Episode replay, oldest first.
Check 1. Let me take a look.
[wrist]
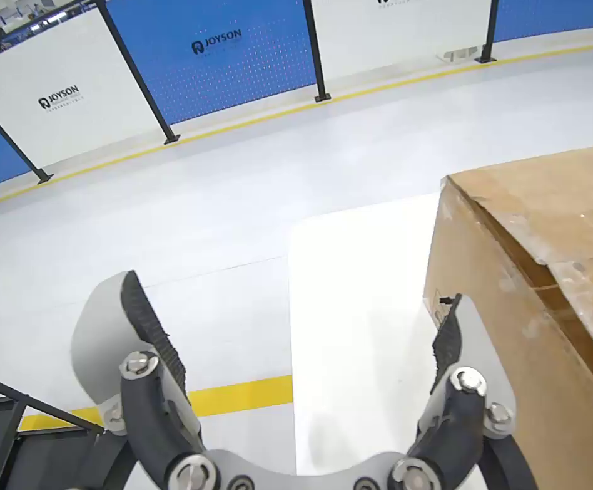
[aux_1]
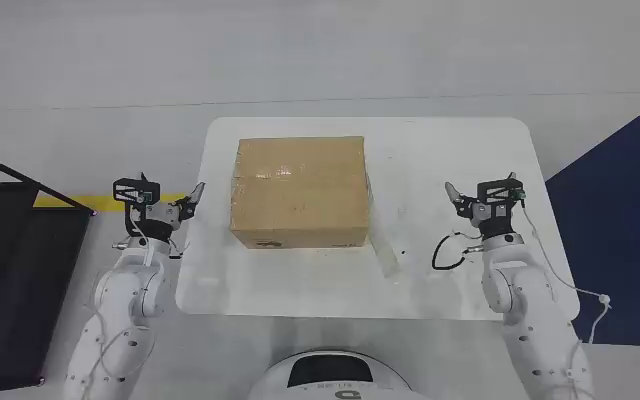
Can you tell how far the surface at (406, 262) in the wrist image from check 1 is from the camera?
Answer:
39 cm
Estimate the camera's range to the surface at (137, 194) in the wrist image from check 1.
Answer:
223 cm
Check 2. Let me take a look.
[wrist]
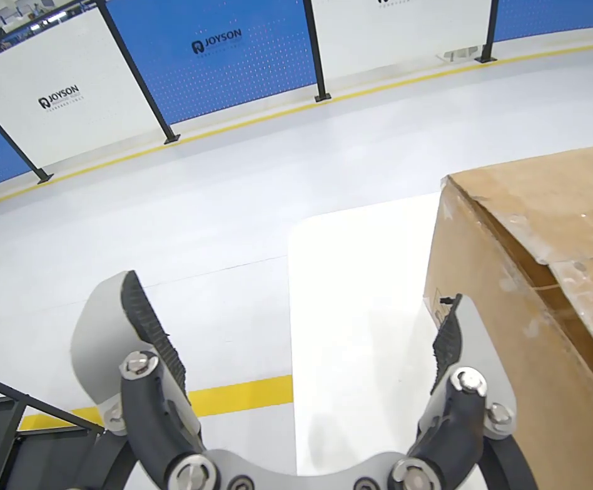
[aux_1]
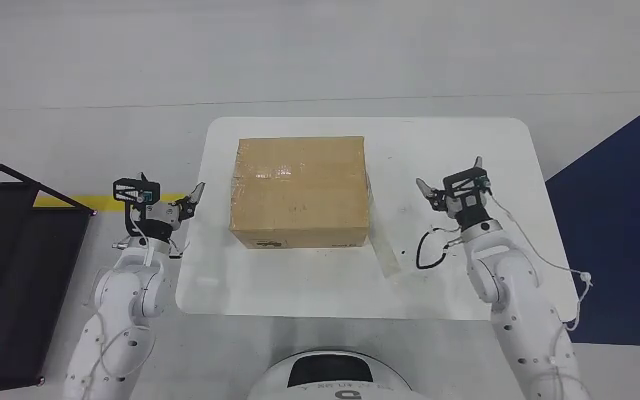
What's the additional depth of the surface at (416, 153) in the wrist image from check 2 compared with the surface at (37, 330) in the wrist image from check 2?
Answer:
37 cm
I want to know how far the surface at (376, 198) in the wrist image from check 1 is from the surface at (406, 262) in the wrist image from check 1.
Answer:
126 cm
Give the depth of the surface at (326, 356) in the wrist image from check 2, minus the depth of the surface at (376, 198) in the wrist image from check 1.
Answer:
-128 cm
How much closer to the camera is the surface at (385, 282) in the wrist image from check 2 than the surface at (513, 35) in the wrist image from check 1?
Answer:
220 cm
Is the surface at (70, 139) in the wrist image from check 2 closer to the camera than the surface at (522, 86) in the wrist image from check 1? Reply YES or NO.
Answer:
NO
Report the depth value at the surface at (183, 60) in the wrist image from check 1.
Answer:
251 cm
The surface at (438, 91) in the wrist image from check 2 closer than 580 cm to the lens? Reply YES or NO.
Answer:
YES
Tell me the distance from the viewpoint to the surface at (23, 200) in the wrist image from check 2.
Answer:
272 cm
